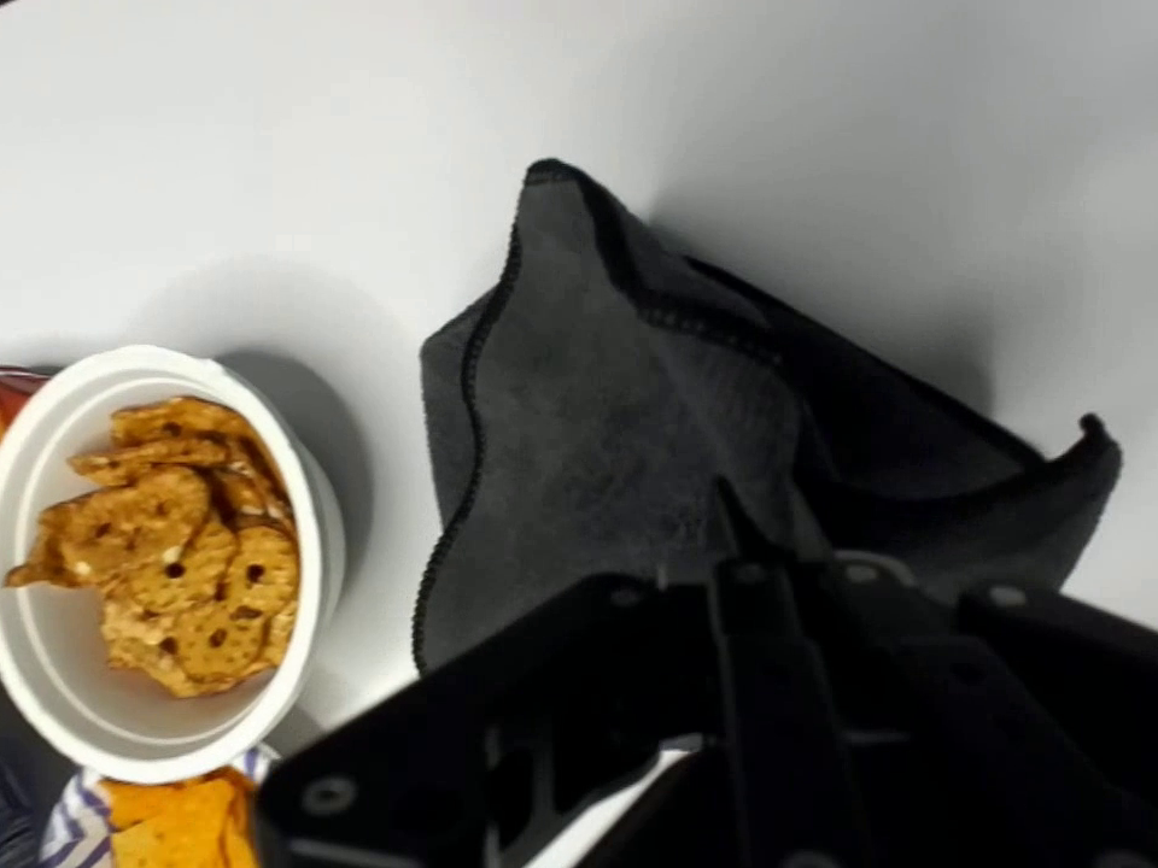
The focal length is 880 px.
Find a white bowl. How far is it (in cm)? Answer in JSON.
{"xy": [144, 737], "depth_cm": 32.8}
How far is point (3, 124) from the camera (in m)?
0.424
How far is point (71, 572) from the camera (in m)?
0.359
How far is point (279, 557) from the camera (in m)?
0.343
